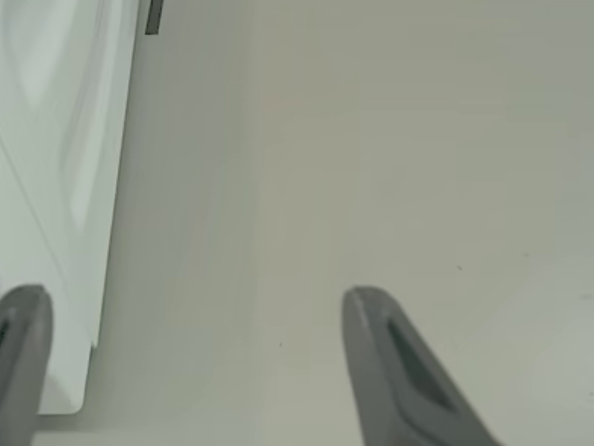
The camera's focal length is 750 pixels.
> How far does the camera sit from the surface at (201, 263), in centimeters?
Close to 45.5 centimeters.
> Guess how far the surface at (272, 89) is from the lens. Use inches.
Roughly 21.7 inches.
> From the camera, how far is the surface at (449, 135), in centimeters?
52.6 centimeters.
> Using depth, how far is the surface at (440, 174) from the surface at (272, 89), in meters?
approx 0.136 meters
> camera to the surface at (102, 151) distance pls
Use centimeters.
Around 43.8 centimeters.
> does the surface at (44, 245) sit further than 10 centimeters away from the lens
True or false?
true
